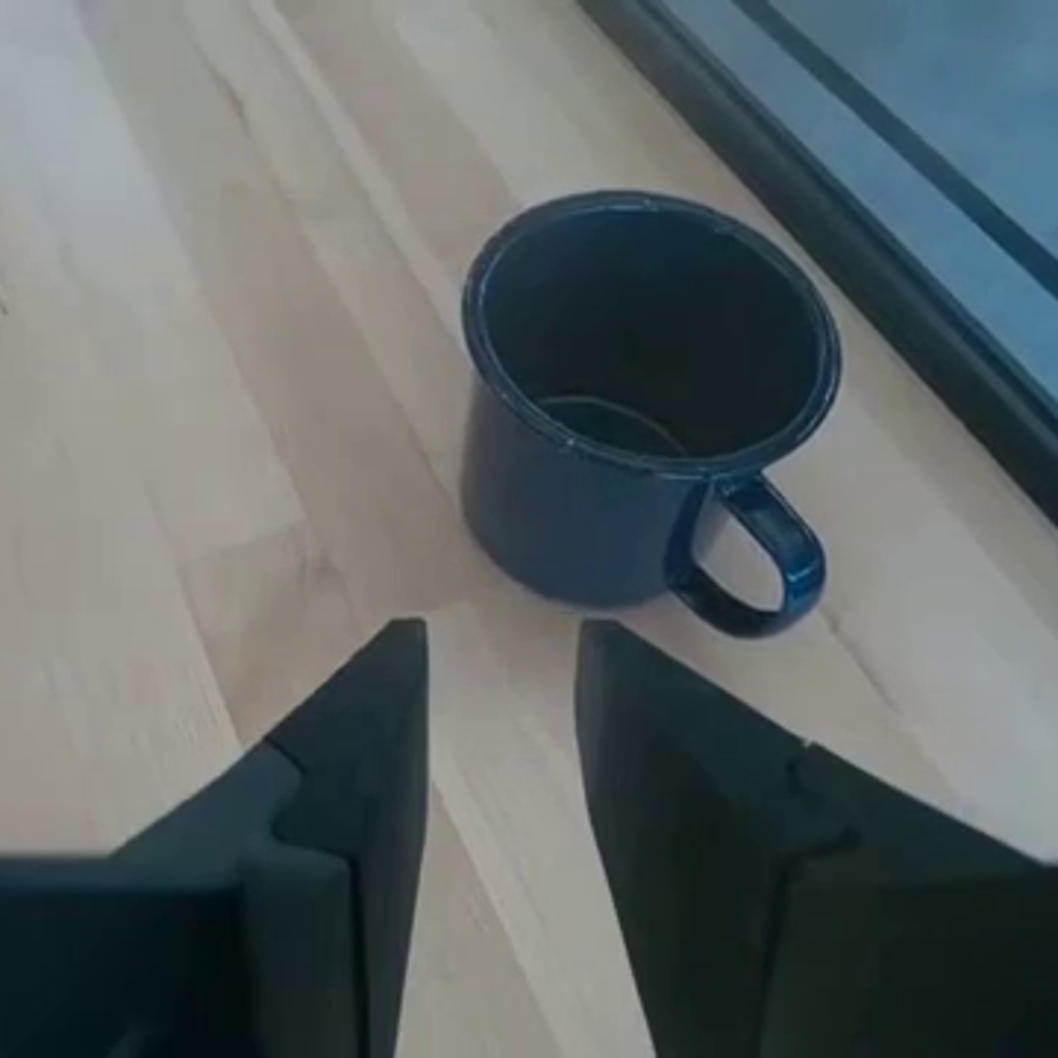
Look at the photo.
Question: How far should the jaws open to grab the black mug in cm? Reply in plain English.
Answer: The real width of the black mug is roughly 9.1 centimetres.

